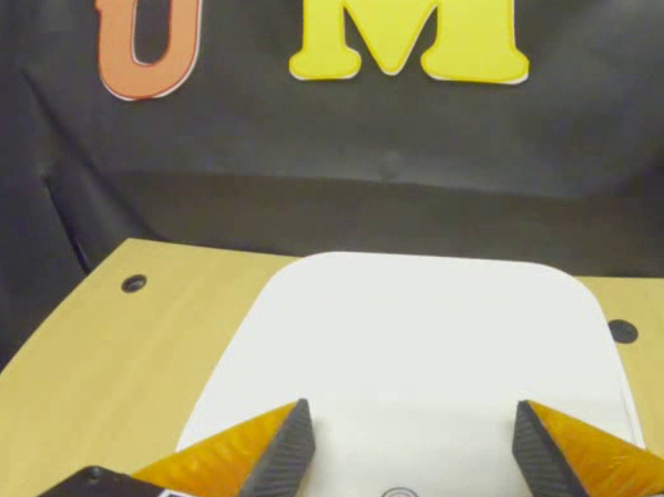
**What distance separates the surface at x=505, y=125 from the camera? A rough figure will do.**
The depth is 52 centimeters.

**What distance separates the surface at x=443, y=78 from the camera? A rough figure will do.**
The depth is 52 centimeters.

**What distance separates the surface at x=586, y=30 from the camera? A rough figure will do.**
The depth is 39 centimeters.

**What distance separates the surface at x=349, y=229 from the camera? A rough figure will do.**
The depth is 72 centimeters.

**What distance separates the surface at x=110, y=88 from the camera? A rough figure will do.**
The depth is 69 centimeters.

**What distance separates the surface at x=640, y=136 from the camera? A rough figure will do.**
The depth is 43 centimeters.

